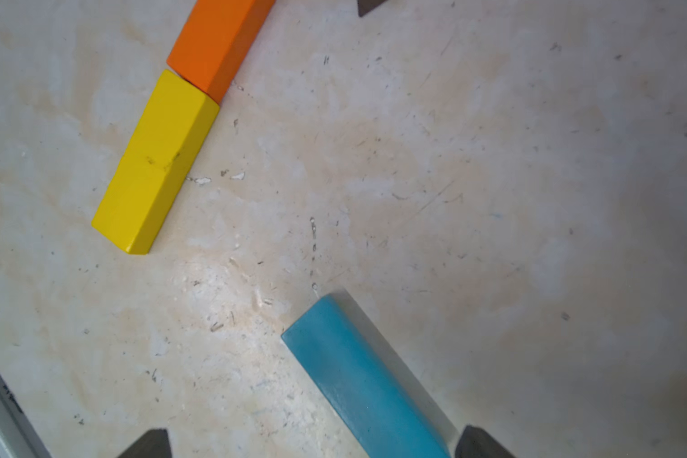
Question: What's the forward offset of the loose teal bar near x=364, y=392 from the fingertips along the tool axis? Roughly is fine.
Answer: 4cm forward.

Question: How far laterally do the gripper fingers have to travel to be aligned with the loose teal bar near x=364, y=392? Roughly is fine.
Answer: I'd say 2cm to the right.

